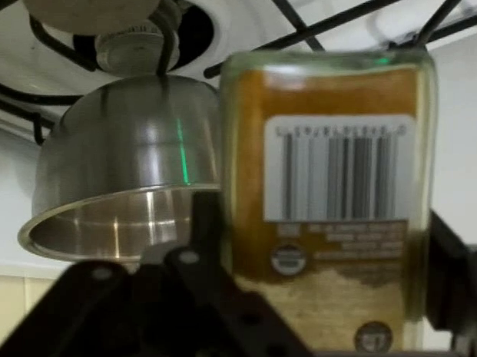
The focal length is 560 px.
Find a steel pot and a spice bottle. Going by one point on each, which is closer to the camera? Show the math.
Steel pot: pixel (128, 159), depth ≈ 28.7 cm
Spice bottle: pixel (326, 111), depth ≈ 13.1 cm
Depths: 13.1 < 28.7
Answer: spice bottle
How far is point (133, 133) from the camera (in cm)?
29.7
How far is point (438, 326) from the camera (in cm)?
13.5
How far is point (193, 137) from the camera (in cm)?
29.7
